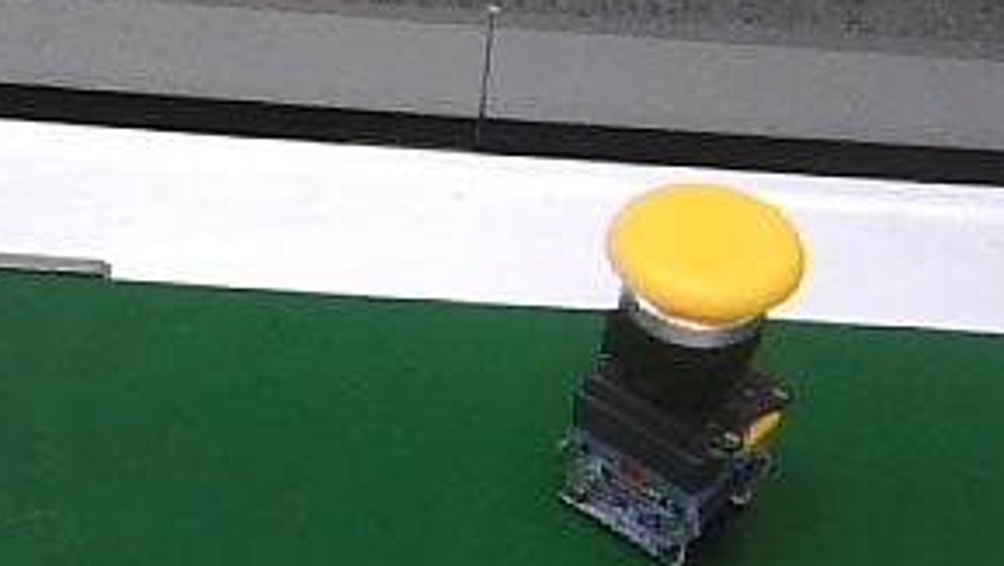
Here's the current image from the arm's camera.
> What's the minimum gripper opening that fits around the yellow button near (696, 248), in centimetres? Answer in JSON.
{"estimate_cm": 3.7}
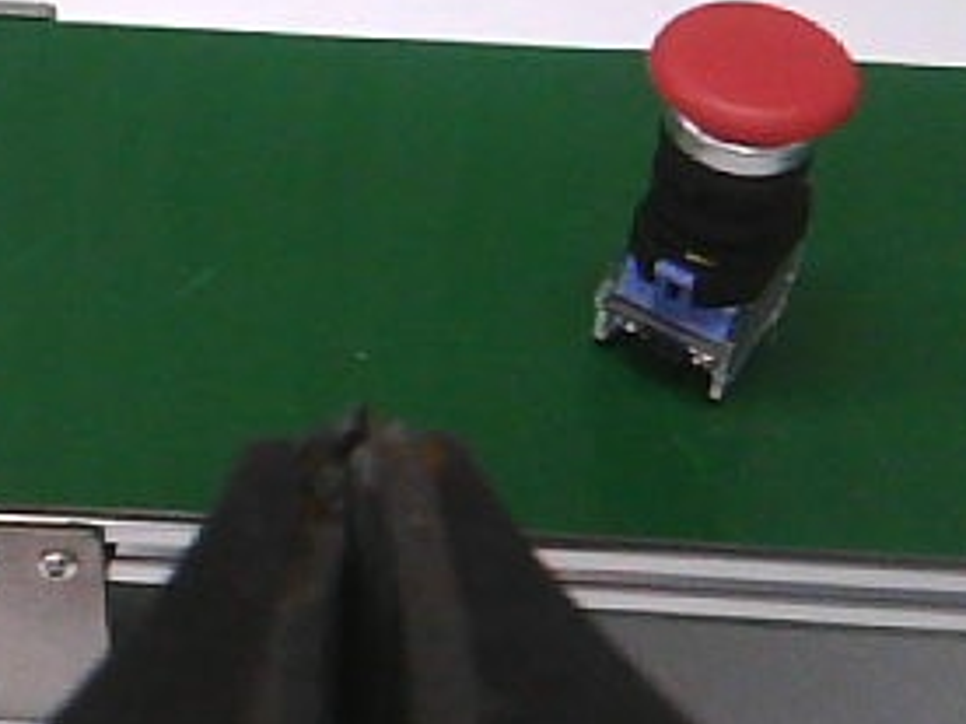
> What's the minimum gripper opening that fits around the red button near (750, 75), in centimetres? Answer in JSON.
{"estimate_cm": 3.9}
